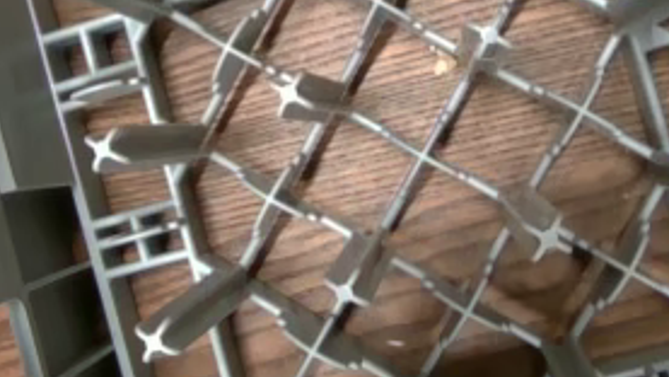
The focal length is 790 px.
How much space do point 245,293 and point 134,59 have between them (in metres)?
0.09

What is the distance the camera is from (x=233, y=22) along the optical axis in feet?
0.94

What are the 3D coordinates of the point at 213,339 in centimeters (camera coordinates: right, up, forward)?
(-4.4, -5.4, 29.0)

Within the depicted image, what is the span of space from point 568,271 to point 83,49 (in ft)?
0.64

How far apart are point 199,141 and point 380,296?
0.284ft

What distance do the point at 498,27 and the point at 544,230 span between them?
103mm

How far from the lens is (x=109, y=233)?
291 mm

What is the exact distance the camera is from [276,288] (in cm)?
29.6

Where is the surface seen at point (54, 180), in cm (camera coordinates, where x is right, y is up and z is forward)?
(-9.7, 0.3, 27.3)

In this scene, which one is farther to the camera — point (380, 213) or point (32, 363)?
point (380, 213)

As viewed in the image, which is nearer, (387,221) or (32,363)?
(32,363)

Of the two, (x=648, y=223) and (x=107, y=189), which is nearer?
(x=648, y=223)

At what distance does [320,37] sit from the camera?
0.28 m

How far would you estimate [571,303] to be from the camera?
28.1cm

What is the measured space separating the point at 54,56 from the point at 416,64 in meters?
0.13

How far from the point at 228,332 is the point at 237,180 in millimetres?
57

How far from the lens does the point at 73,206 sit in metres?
0.29

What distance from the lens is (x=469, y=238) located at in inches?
11.24

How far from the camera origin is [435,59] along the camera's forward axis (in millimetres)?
282

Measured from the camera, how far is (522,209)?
221 mm

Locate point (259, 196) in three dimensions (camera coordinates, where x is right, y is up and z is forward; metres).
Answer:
(-0.028, -0.003, 0.291)
